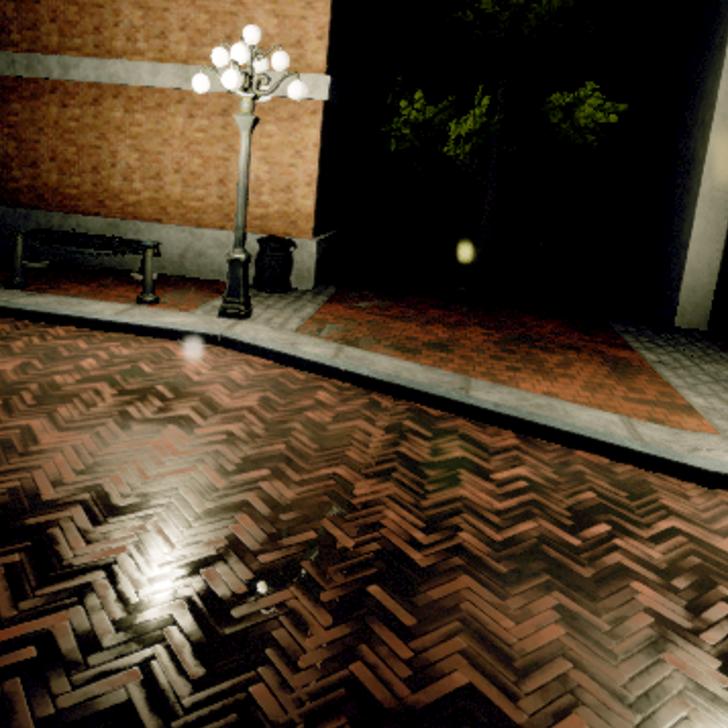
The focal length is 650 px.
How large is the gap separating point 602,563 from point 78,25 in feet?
36.6

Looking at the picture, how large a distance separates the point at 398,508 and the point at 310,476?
718mm

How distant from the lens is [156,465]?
480 cm

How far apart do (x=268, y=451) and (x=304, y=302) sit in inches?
197

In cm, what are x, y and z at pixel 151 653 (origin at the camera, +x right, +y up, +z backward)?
(-97, -130, -311)

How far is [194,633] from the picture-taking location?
3258 millimetres

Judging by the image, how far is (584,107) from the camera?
34.4 ft

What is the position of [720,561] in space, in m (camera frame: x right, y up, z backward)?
(2.26, -1.23, -4.37)

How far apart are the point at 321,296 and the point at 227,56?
159 inches

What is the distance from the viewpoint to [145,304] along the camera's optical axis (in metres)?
8.82

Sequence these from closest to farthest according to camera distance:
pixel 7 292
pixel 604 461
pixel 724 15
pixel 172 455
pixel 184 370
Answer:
pixel 172 455 < pixel 604 461 < pixel 184 370 < pixel 7 292 < pixel 724 15

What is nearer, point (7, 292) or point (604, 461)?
point (604, 461)

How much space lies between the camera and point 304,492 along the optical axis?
4.66 meters

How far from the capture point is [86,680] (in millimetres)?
2924

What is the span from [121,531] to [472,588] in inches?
81.5

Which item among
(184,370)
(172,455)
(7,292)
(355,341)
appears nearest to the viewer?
(172,455)

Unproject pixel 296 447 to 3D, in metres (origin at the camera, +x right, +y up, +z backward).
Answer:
(-0.55, -0.65, -5.33)

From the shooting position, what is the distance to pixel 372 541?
164 inches

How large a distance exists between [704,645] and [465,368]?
4.21 m

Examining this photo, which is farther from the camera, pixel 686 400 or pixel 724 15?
pixel 724 15

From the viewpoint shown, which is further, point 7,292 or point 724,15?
point 724,15

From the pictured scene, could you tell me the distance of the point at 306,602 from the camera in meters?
3.55

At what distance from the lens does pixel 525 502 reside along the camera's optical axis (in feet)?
15.9
